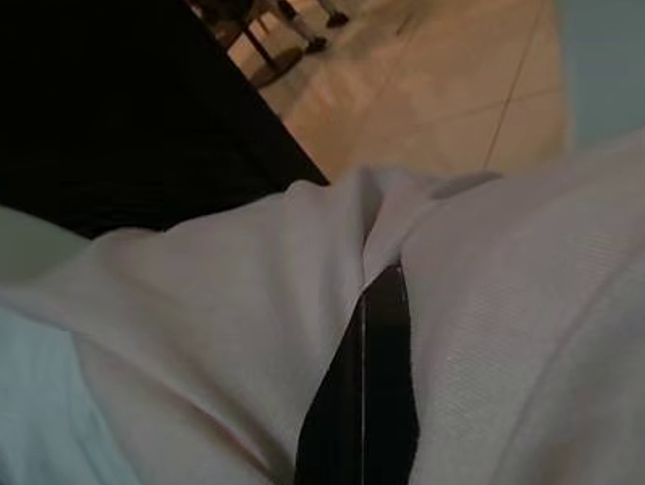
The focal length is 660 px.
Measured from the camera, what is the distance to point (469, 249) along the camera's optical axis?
7.9 cm

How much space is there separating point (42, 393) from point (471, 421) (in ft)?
0.32

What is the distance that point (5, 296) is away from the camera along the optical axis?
0.14 metres

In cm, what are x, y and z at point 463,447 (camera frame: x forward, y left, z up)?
(6.4, -1.4, -2.0)

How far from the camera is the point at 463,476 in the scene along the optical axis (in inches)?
2.51

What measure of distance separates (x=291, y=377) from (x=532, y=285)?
0.05 metres

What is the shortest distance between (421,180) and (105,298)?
6.8 cm

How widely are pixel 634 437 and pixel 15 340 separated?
11.9cm

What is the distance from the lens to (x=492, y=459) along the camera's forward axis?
0.207ft

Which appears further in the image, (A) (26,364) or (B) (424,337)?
(A) (26,364)

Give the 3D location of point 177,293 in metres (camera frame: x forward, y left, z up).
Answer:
(0.125, 0.027, -0.009)

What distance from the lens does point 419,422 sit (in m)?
0.07

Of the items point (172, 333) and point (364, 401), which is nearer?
point (364, 401)

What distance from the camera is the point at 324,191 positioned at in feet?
0.48

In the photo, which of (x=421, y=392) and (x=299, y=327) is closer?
(x=421, y=392)

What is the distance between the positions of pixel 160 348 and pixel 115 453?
0.02 meters

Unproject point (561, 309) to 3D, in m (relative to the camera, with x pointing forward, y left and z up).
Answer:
(0.065, -0.024, -0.007)

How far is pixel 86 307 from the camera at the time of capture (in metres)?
0.12

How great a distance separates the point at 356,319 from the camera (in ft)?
0.26

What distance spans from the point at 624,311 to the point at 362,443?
0.03 meters

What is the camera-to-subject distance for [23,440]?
137 mm
